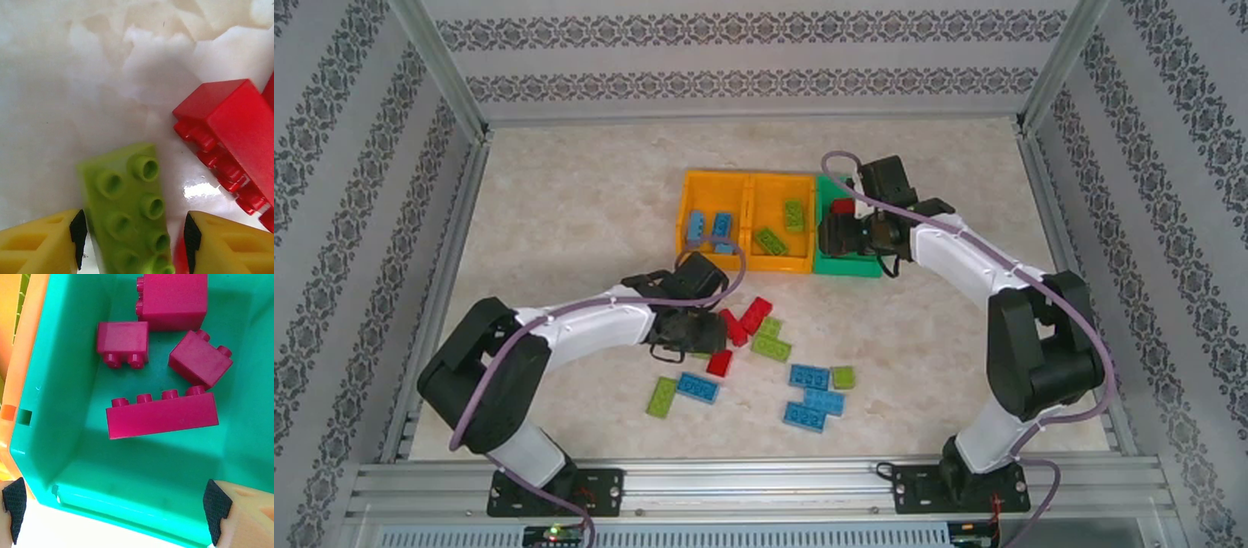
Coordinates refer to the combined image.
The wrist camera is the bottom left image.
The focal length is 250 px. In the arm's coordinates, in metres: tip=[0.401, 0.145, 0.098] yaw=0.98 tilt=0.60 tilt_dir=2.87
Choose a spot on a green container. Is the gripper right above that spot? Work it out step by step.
Green container: at (68, 372)
Spot straight below the gripper: (138, 463)
Offset right in the picture ≈ -0.030 m
Offset up in the picture ≈ 0.054 m
Picture right, in the arm's axes = (cos(yaw), sin(yaw)) = (cos(0.98), sin(0.98)) = (0.557, 0.830)
Picture up, in the arm's axes = (-sin(yaw), cos(yaw)) = (-0.830, 0.557)
Move = offset right × picture right + offset up × picture up = -0.030 × (0.557, 0.830) + 0.054 × (-0.830, 0.557) = (-0.062, 0.005) m
Goal = tip + move = (0.401, 0.145) + (-0.062, 0.005) = (0.339, 0.150) m
Distance to move = √((-0.062)² + 0.005²) = 0.062 m
Lined up (within 0.02 m)? 0.062 ≥ 0.02, so no
